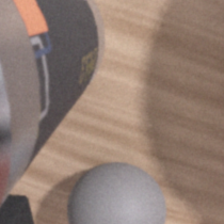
<question>need distance the point at [214, 19] to the ball at pixel [116, 210]
Reply in plain English.</question>
<answer>The segment joining the point at [214, 19] and the ball at pixel [116, 210] has a length of 8 cm.</answer>
<question>Tell me the distance from the camera to the ball at pixel [116, 210]. Reply in plain English.</question>
<answer>In camera coordinates, the ball at pixel [116, 210] has a depth of 11 cm.</answer>
<question>what depth is the point at [152, 115] at
Reply in plain English.</question>
<answer>In this image, the depth of the point at [152, 115] is roughly 13 cm.</answer>
<question>What's the camera depth reading for the point at [190, 144]? Reply in plain English.</question>
<answer>The depth of the point at [190, 144] is 13 cm.</answer>
<question>What's the range from the camera to the point at [27, 193]? Reply in plain English.</question>
<answer>The z-distance from the camera to the point at [27, 193] is 15 cm.</answer>
<question>Using depth, how far is the point at [27, 193] from the point at [140, 177]? Reply in plain English.</question>
<answer>The estimated distance from the point at [140, 177] to the point at [27, 193] is 7 cm.</answer>
